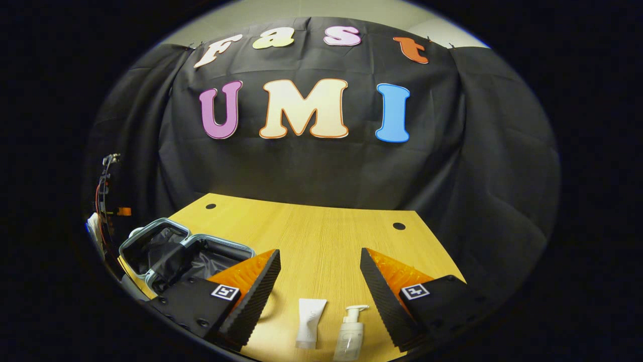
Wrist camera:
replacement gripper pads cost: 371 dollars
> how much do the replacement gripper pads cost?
371 dollars
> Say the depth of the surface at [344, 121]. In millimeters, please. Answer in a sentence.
I'd estimate 592mm.
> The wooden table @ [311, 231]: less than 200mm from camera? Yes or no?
no
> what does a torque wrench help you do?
it helps you tighten a bolt or nut to a specific torque.
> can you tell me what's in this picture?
a fisheye view of a wooden table with a white tube, a clear pump bottle and an open dark case on it, with gripper fingers in front and colourful letters spelling "fast umi" on a black curtain behind.
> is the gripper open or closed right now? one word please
open
